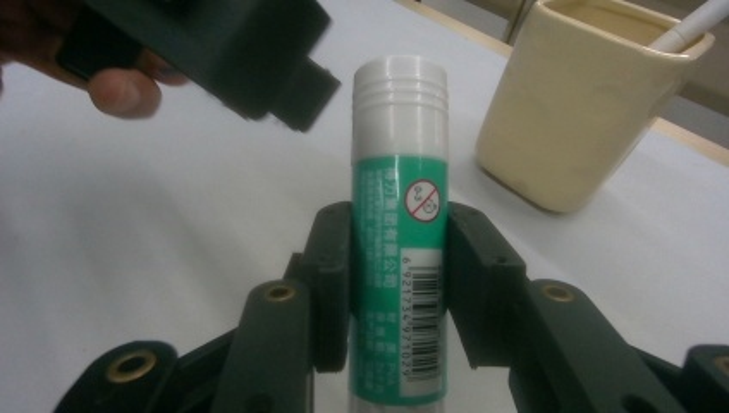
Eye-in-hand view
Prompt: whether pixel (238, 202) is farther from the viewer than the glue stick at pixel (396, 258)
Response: yes

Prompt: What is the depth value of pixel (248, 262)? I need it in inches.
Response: 7.7in

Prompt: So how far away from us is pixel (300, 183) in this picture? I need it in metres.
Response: 0.243m

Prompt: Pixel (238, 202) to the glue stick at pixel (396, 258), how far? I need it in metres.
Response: 0.171m

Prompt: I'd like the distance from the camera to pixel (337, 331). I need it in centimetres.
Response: 6.5cm

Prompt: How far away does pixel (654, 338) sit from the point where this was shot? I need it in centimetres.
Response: 19.5cm

